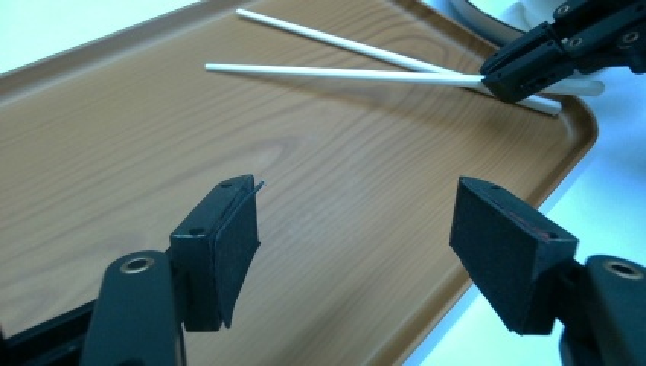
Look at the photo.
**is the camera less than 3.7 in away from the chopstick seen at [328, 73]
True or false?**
False

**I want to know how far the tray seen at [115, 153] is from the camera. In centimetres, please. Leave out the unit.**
18.7

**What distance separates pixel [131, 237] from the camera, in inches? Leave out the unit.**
6.4

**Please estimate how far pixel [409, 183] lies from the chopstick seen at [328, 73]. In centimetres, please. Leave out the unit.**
9.5

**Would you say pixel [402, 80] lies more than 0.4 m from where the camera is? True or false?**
False

